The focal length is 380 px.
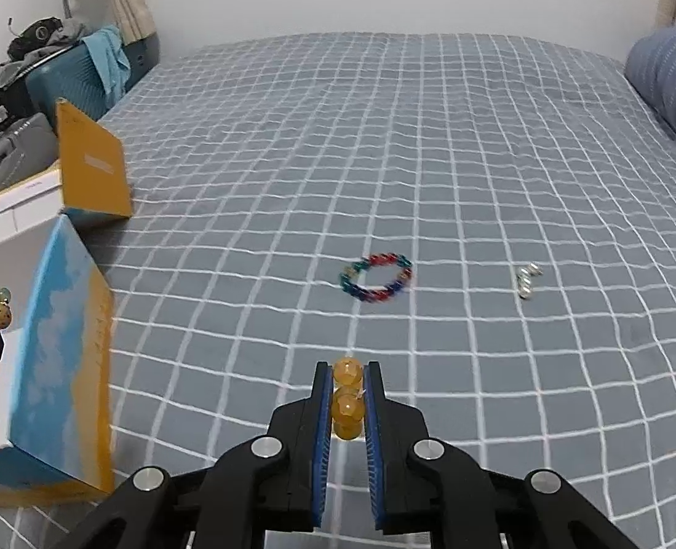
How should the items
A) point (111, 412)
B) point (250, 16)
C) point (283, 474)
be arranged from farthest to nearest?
point (250, 16), point (111, 412), point (283, 474)

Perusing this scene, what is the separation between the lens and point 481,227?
401mm

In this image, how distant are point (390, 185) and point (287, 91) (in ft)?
1.530

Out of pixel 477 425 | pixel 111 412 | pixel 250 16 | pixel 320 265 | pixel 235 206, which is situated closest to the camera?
pixel 477 425

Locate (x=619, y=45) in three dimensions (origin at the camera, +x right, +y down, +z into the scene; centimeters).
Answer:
(85.3, -71.4, 76.0)

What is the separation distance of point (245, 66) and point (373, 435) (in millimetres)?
1033

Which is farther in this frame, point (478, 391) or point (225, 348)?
point (225, 348)

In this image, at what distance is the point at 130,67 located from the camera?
93.6 cm

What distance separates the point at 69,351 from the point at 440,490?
0.969 feet

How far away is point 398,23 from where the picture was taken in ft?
3.009

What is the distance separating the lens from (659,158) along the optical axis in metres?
0.511

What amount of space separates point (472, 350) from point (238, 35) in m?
1.180

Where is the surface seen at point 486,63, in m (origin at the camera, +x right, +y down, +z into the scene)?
(0.354, -0.512, 0.761)

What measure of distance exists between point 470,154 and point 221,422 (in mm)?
491

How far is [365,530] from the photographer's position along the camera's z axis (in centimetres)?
20.2

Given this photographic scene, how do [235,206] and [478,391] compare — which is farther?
[235,206]

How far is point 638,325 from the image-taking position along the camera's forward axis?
0.275m

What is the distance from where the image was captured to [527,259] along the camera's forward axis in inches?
13.93

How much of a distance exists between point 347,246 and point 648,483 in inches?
14.11

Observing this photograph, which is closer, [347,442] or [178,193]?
[347,442]

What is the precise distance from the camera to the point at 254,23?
38.31 inches

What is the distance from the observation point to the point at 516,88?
71.0cm

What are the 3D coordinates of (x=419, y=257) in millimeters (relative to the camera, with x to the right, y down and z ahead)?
(81, -17, 372)
